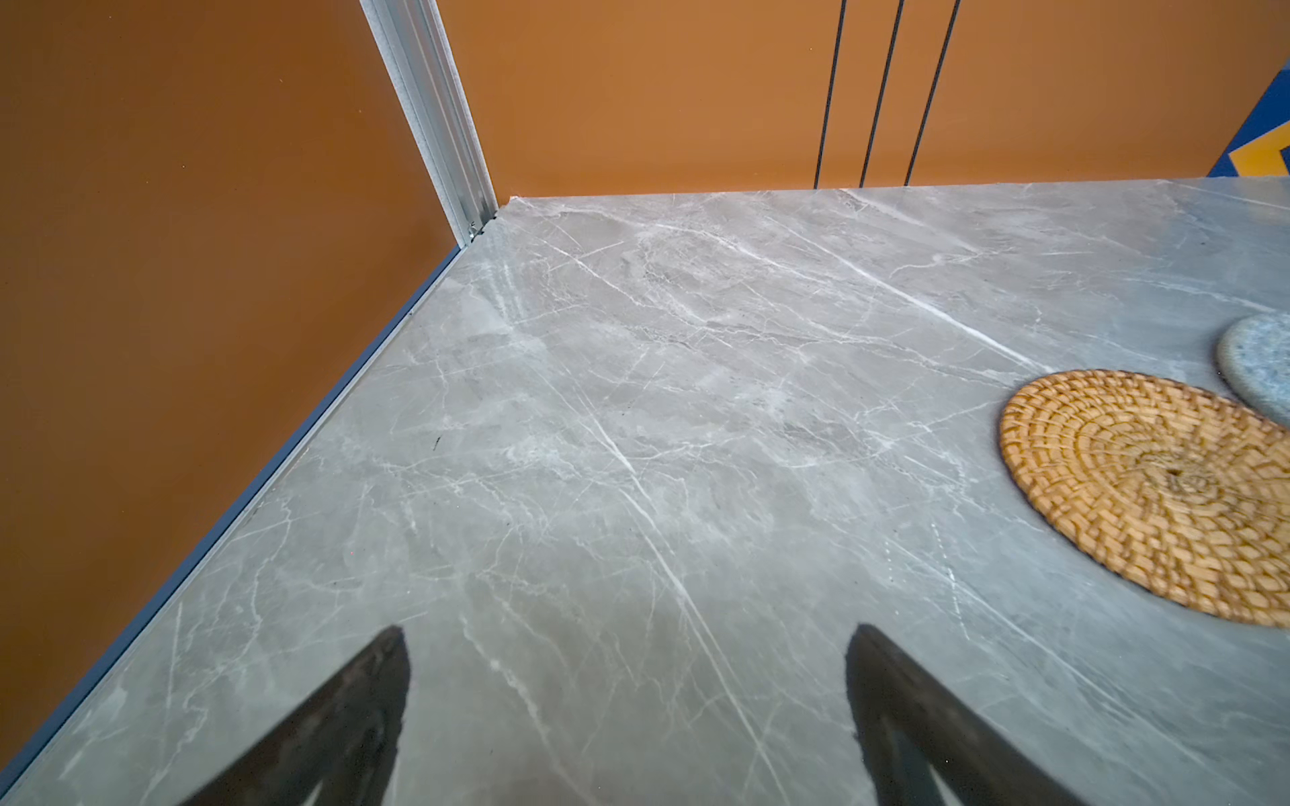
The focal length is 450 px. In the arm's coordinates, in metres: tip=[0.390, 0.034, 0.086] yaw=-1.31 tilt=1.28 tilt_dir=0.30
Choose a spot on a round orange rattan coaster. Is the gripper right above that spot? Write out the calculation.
Round orange rattan coaster: pixel (1153, 468)
Going straight down, the gripper lands at: (649, 742)
Offset right in the image ≈ 0.202 m
Offset up in the image ≈ 0.075 m
Image right, in the arm's axes = (cos(yaw), sin(yaw)) = (cos(-1.31), sin(-1.31)) = (0.258, -0.966)
Image up, in the arm's axes = (-sin(yaw), cos(yaw)) = (0.966, 0.258)
Move = offset right × image right + offset up × image up = 0.202 × (0.258, -0.966) + 0.075 × (0.966, 0.258) = (0.125, -0.176) m
Goal = tip + move = (0.390, 0.034) + (0.125, -0.176) = (0.515, -0.142) m
Length of the move = √(0.125² + (-0.176)²) = 0.216 m
Lined up (within 0.02 m)? 0.216 ≥ 0.02, so no
